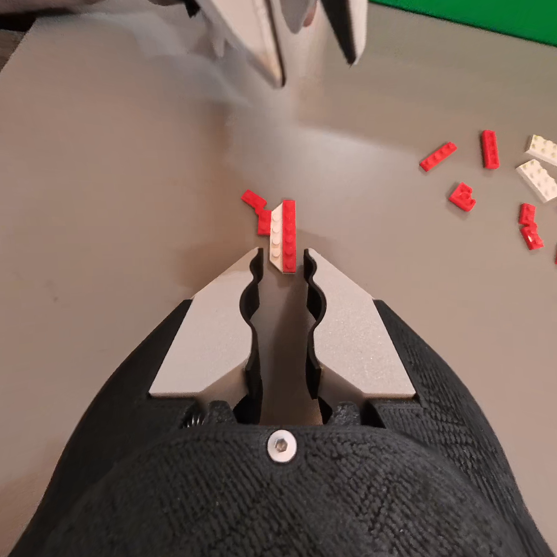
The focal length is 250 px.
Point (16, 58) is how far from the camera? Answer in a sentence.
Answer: It's about 0.184 meters away.
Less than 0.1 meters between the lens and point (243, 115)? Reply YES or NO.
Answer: NO
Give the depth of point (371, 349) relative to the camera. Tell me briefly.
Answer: Roughly 0.075 meters.
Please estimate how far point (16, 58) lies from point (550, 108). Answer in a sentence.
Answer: I'd say 0.419 meters.
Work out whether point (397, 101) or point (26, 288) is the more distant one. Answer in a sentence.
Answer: Point (397, 101) is deeper.
